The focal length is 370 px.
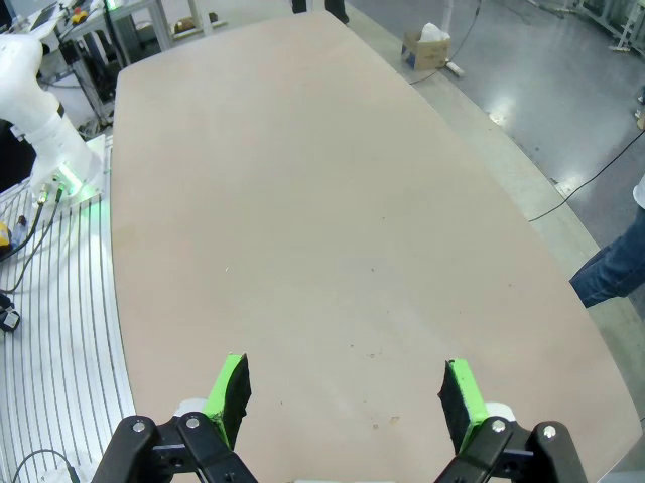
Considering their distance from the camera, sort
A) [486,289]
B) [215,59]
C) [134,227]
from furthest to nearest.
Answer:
[215,59] > [134,227] > [486,289]

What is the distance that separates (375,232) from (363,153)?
0.154 metres

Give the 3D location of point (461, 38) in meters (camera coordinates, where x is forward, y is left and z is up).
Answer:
(2.502, -1.134, 1.739)

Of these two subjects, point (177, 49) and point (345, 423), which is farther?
point (177, 49)

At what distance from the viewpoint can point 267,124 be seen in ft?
2.047

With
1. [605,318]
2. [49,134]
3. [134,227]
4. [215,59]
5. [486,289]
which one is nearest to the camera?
[486,289]

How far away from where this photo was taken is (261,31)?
0.834m

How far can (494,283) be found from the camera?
44.4cm

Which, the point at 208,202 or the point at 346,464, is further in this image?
the point at 208,202

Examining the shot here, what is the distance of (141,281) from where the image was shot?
474 mm

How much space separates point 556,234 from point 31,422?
203.9 centimetres

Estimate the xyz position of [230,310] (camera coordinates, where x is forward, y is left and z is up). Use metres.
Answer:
(0.446, 0.117, -0.076)

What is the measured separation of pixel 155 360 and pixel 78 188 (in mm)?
582

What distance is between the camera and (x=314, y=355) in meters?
0.412

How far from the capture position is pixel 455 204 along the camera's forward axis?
1.679 feet

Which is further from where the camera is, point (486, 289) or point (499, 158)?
point (499, 158)

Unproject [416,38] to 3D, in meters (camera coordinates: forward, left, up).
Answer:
(2.068, -0.616, 1.390)

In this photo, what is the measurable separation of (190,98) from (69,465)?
0.755m

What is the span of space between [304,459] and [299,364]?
11.0cm

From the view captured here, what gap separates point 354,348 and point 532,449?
0.344 meters

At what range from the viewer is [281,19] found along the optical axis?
2.858 feet

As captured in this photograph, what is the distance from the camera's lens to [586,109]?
2.025 metres

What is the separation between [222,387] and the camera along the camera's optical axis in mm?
106
